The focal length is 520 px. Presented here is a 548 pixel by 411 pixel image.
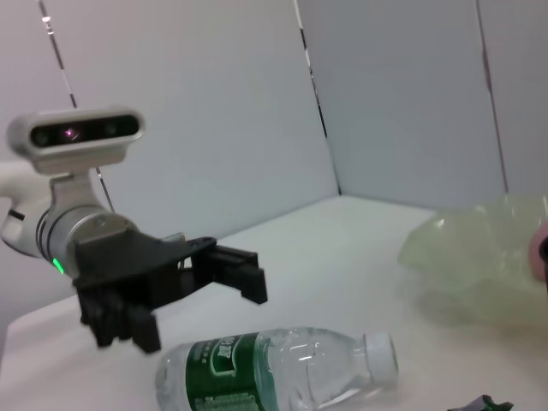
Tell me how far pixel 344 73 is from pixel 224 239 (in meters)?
0.343

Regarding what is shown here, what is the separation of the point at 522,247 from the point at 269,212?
490mm

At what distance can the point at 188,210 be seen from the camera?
2.893 feet

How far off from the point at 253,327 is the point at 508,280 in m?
0.254

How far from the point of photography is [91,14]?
78.0 cm

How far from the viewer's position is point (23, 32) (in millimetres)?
749

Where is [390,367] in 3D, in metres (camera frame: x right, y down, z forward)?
(0.076, 0.111, 0.359)

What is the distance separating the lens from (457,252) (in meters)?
0.530

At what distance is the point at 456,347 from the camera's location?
1.359 ft

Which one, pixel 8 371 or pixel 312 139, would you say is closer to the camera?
pixel 8 371

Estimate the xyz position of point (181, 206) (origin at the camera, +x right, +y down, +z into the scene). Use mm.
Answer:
(-165, 0, 877)

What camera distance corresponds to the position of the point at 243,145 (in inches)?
35.48

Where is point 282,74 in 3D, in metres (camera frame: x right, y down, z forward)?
(0.006, -0.233, 0.909)

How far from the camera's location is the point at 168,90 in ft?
2.752

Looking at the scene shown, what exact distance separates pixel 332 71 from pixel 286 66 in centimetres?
8.9

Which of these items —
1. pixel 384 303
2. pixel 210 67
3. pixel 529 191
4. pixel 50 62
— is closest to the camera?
pixel 384 303

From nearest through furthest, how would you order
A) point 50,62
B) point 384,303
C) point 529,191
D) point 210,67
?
point 384,303 < point 529,191 < point 50,62 < point 210,67

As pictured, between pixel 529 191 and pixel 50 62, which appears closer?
pixel 529 191

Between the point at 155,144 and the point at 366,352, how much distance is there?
22.97 inches

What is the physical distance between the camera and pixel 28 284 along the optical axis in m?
0.804

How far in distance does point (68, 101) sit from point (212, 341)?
0.536 metres

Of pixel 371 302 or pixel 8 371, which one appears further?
pixel 8 371

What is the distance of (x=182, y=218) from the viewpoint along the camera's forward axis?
0.880 meters
